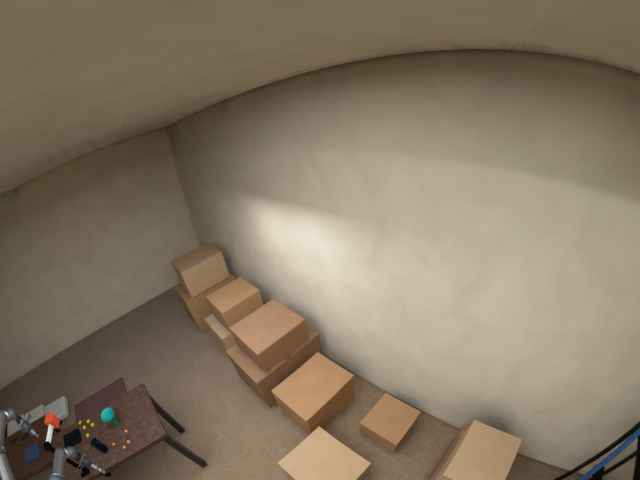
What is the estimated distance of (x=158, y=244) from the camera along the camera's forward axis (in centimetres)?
404.1

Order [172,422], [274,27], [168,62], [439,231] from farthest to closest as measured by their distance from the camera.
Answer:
1. [172,422]
2. [439,231]
3. [168,62]
4. [274,27]

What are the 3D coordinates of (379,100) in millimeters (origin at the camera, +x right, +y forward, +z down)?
(306, 1229, -718)

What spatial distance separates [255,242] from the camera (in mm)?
2882

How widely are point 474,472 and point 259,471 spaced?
5.680ft

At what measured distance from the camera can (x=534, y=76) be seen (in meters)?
0.67

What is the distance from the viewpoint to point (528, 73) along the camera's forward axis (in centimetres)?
68.4

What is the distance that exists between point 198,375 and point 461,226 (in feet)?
10.18

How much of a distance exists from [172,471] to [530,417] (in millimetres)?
3077

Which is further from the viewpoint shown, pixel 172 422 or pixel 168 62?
pixel 172 422

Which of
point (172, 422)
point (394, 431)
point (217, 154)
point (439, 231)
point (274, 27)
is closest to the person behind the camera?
point (274, 27)

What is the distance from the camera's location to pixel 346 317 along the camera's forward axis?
225.7 centimetres

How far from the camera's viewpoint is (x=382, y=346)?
6.800 ft

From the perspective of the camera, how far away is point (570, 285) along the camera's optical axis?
33.98 inches

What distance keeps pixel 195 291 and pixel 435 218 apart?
9.909ft

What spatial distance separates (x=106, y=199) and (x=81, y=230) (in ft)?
2.12

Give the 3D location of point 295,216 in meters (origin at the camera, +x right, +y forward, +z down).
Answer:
(-0.198, 2.158, -0.190)

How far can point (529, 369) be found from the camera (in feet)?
3.77

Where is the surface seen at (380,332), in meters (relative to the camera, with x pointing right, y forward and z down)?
(0.482, 2.015, 0.738)

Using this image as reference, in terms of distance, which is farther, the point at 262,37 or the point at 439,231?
the point at 439,231

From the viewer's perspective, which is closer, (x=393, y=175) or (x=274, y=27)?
(x=274, y=27)

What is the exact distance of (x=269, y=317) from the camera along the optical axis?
2.43m

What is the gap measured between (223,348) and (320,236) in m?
1.97
